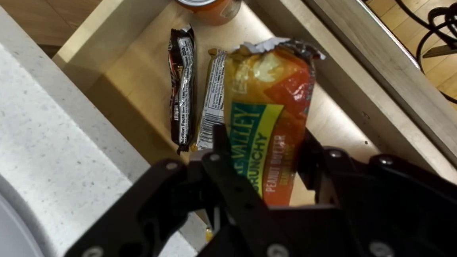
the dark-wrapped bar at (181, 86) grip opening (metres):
0.027
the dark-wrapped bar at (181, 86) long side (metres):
0.131
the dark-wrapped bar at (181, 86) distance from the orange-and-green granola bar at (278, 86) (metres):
0.184
